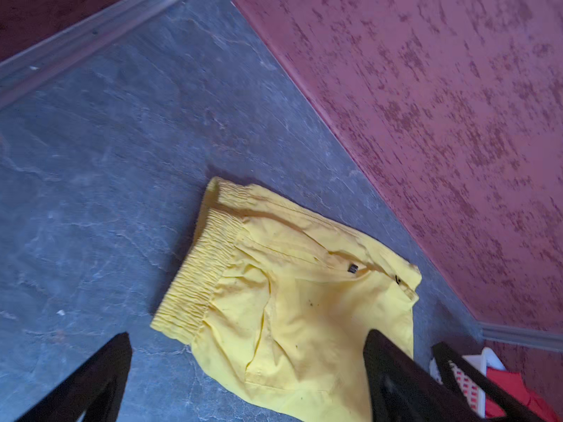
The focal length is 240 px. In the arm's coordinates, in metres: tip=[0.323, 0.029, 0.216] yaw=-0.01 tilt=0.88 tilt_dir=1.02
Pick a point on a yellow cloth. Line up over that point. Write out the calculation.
Yellow cloth: at (269, 308)
Going straight down, the gripper lands at: (146, 301)
Error right in the image: about 0.152 m
Error up in the image: about -0.014 m
Image right, in the arm's axes = (cos(yaw), sin(yaw)) = (cos(-0.01), sin(-0.01)) = (1.000, -0.010)
Image up, in the arm's axes = (-sin(yaw), cos(yaw)) = (0.010, 1.000)
Move = error right * image right + error up * image up = 0.152 * (1.000, -0.010) + (-0.014) * (0.010, 1.000) = (0.152, -0.016) m
Target = tip + move = (0.323, 0.029) + (0.152, -0.016) = (0.475, 0.013) m
Length of the move = sqrt(0.152^2 + (-0.016)^2) = 0.153 m
Lined up already (within 0.02 m)? 0.153 >= 0.02, so no
